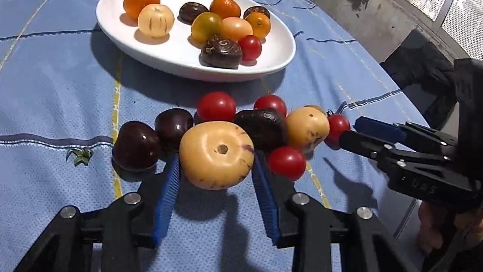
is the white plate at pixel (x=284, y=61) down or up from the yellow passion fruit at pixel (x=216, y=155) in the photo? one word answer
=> Up.
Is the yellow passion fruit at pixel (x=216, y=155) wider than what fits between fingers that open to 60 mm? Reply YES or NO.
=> NO.
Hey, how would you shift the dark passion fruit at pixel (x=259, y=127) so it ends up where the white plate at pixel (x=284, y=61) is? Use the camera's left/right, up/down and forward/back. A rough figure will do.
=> Right 42 mm, then up 62 mm, then forward 66 mm.
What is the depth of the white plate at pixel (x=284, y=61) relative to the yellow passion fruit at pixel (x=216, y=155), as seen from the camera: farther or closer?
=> Farther.
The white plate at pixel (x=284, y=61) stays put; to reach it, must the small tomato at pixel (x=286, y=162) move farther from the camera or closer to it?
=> Farther.
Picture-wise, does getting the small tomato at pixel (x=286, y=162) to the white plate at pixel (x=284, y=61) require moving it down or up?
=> Up.
